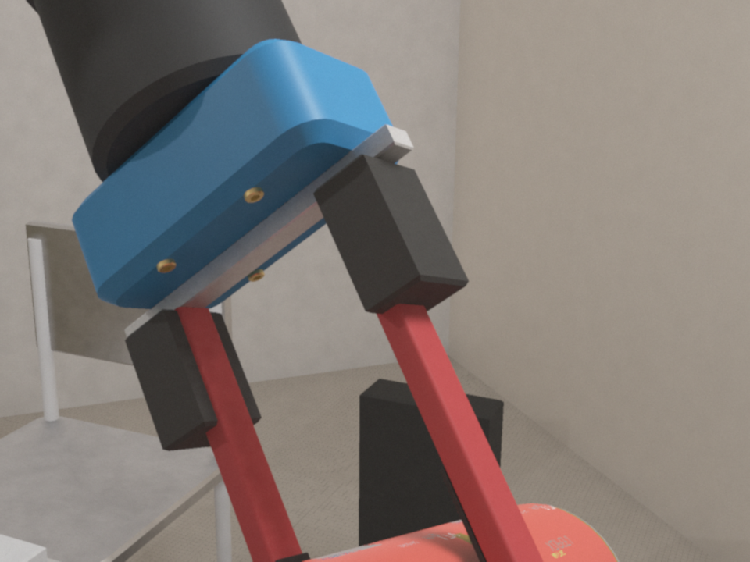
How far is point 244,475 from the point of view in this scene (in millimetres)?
260

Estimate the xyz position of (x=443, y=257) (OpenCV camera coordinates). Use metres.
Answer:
(0.016, -0.006, 0.241)

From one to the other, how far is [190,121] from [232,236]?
32mm

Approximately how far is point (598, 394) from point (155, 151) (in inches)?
101.01

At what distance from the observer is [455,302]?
3484mm

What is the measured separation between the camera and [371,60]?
317.4cm

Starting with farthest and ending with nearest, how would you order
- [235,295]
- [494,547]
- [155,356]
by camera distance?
[235,295], [155,356], [494,547]

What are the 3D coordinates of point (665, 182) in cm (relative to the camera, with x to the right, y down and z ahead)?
(68.3, -23.3, 236.7)

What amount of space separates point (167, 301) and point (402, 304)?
3.07 inches

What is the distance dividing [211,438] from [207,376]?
0.016m

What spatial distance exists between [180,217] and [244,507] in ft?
0.250

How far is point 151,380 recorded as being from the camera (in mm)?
273

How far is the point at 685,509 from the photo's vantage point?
241.7 cm

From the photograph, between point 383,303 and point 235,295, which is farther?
point 235,295

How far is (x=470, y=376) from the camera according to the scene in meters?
3.393

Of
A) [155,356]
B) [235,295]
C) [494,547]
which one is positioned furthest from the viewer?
[235,295]

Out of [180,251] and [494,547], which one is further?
[180,251]

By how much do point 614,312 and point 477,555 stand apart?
2465mm

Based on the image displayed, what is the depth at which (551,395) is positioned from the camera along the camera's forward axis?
9.675 ft

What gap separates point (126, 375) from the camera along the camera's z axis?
124.19 inches

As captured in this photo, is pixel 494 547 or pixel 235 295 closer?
pixel 494 547

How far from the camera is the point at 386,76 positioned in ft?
10.522

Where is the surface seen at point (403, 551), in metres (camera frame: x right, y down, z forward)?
(0.006, 0.059, 0.217)
